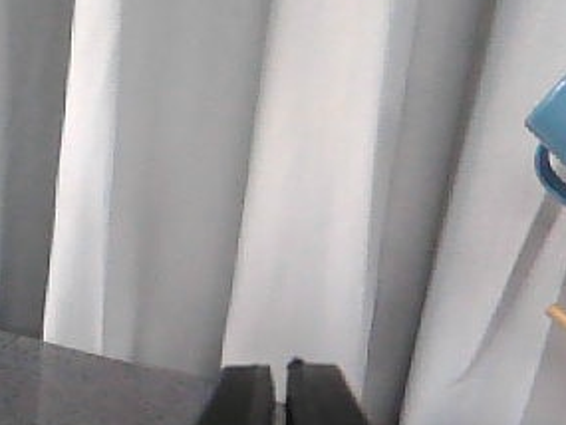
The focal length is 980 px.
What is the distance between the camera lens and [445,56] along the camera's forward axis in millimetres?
619

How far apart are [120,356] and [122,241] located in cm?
9.5

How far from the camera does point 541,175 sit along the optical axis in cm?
51.1

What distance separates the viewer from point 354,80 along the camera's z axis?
605 mm

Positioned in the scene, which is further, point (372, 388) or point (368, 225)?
point (372, 388)

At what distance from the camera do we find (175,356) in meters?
0.728

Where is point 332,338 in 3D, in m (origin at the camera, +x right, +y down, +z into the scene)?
(0.034, 0.086, 0.669)

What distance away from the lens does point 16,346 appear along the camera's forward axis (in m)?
0.709

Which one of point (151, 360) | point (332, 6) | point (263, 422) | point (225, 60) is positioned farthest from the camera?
point (151, 360)

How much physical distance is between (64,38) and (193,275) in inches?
7.50

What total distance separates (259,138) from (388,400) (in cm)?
21.1

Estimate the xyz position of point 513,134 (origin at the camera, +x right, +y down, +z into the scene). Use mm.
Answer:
(139, -47, 592)

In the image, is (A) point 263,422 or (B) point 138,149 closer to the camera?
(A) point 263,422

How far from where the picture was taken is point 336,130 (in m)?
0.621

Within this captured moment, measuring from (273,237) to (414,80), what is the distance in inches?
5.60

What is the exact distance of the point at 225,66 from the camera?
652mm

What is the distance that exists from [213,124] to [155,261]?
111 mm

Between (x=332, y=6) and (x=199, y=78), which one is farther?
(x=199, y=78)

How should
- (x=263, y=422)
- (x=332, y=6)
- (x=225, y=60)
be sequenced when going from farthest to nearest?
(x=225, y=60) → (x=332, y=6) → (x=263, y=422)

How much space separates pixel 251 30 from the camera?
2.096ft

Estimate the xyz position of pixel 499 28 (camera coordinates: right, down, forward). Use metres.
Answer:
(0.129, -0.110, 0.584)

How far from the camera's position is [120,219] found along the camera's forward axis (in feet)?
2.209
